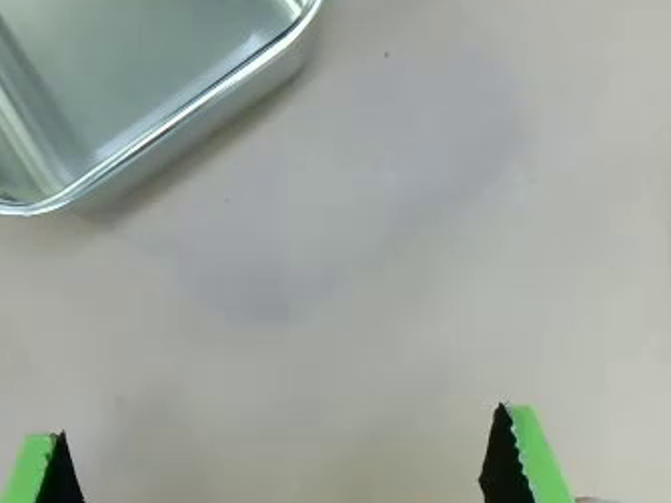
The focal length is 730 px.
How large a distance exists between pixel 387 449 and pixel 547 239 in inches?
3.40

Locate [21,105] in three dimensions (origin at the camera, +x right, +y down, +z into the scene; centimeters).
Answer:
(-11.2, -5.3, 24.0)

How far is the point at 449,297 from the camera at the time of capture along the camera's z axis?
23.6 centimetres

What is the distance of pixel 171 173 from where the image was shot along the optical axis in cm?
24.1

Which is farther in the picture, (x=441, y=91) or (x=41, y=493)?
(x=441, y=91)

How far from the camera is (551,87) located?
0.239 meters

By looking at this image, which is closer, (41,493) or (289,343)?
(41,493)

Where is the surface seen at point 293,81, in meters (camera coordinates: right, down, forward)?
(-0.013, -0.057, 0.241)

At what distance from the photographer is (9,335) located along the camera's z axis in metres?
0.238

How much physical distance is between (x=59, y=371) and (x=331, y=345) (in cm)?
9.5

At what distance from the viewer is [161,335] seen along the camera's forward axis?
9.33 inches

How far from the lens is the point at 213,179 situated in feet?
0.788

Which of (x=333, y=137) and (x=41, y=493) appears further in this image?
(x=333, y=137)

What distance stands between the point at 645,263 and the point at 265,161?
0.134m

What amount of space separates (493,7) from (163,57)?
0.117 metres

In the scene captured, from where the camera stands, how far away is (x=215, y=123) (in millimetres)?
226

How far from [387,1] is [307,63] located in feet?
0.119

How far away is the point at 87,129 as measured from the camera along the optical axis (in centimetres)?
24.1

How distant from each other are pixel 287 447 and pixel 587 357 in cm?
10.4

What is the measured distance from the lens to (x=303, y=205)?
23.9cm

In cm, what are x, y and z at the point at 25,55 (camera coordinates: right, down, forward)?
(-11.2, -7.3, 24.3)
